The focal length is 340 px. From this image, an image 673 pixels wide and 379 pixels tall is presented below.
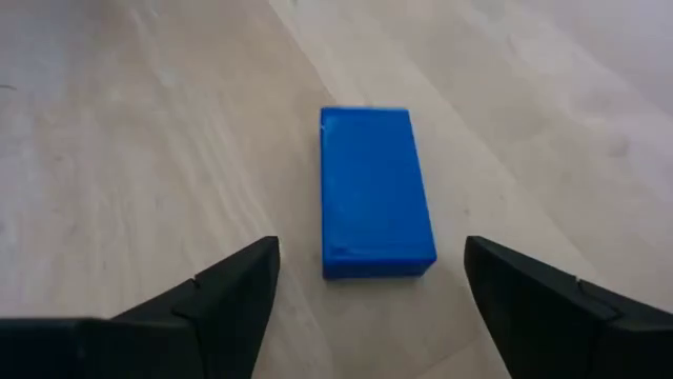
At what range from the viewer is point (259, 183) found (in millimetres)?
131

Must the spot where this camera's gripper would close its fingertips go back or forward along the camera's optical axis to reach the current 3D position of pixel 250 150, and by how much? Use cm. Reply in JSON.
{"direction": "forward", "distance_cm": 3.0}

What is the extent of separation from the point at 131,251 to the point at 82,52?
11.3 centimetres

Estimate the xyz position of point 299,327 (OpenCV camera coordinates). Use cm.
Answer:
(-1.2, 4.2, 10.6)

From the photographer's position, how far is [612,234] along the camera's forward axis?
0.413 feet

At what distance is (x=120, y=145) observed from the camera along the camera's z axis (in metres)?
0.137

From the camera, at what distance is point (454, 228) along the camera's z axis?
4.91 inches

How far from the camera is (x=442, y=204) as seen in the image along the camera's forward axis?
130 mm

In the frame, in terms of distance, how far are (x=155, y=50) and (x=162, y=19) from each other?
0.080 feet

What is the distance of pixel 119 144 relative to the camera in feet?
0.451

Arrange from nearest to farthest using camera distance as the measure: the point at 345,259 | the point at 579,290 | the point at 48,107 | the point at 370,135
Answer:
1. the point at 579,290
2. the point at 345,259
3. the point at 370,135
4. the point at 48,107

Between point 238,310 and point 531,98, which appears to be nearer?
point 238,310

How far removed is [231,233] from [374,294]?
0.176 feet

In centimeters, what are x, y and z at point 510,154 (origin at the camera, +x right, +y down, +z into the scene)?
(7.2, -1.6, 14.3)

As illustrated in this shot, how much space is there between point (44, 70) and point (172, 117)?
0.070 metres

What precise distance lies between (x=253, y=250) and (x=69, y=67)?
14.2 cm

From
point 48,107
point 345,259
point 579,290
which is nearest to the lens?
point 579,290

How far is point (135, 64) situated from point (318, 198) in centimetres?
11.4

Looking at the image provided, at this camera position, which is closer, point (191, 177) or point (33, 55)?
point (191, 177)

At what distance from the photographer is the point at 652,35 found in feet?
0.617

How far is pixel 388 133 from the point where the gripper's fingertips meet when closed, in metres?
0.044

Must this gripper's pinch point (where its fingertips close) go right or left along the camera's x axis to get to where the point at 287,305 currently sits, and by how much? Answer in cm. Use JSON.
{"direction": "left", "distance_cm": 2.7}

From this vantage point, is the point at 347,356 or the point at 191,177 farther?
the point at 191,177

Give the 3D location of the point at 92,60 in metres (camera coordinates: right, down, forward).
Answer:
(-0.117, -0.062, 0.161)

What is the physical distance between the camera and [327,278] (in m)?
0.112

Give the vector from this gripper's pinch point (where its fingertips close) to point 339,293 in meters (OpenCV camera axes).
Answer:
(-0.010, 0.015, 0.002)

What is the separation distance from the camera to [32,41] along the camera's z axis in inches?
6.54
